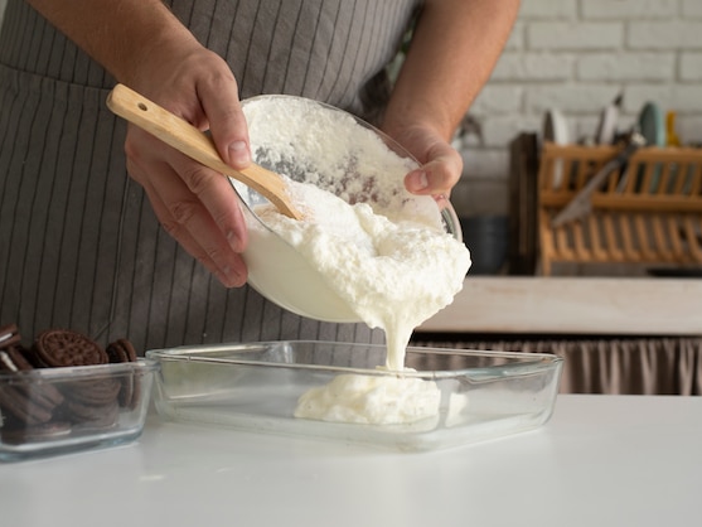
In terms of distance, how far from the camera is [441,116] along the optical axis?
2.81 ft

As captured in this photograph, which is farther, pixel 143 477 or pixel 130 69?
pixel 130 69

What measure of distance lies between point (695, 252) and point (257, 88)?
3.89 ft

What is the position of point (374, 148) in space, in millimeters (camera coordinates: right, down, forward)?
(18, -85, 718)

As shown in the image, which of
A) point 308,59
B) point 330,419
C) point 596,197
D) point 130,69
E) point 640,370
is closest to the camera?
point 330,419

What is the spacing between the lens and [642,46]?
1.94 meters

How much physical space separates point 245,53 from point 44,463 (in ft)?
1.49

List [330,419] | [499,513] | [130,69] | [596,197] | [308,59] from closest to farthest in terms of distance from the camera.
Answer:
[499,513] → [330,419] → [130,69] → [308,59] → [596,197]

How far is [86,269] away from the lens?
0.86 meters

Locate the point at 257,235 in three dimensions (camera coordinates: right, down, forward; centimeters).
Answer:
(-6, -2, 60)

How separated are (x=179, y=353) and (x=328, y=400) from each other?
0.12 m

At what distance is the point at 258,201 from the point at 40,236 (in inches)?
11.9

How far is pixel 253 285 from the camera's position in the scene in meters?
0.67

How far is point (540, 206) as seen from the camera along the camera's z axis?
1753mm

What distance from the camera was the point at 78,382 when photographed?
49 centimetres

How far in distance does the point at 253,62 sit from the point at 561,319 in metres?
0.75

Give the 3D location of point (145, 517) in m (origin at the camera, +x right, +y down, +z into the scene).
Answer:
(-0.08, 0.10, 0.40)

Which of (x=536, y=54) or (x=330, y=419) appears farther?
(x=536, y=54)

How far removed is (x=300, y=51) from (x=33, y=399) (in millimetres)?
465

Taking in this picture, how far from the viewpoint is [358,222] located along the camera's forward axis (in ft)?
2.20

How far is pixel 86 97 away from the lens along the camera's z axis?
0.85 m

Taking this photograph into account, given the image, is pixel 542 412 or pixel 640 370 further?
pixel 640 370

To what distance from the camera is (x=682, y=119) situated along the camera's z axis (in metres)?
1.95
